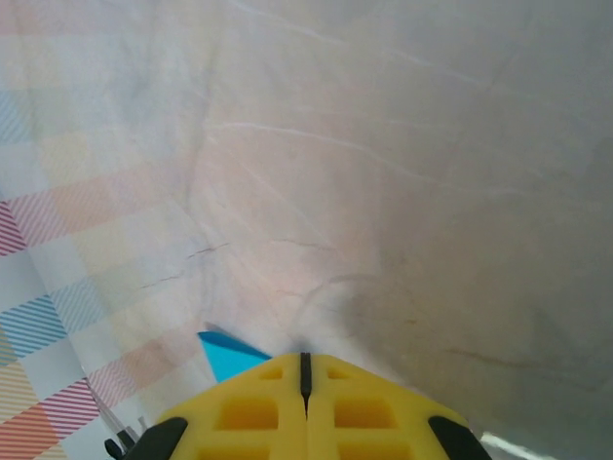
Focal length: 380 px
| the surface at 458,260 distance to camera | 6.9 centimetres |
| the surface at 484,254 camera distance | 6.5 centimetres |
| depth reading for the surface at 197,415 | 6.4 centimetres |
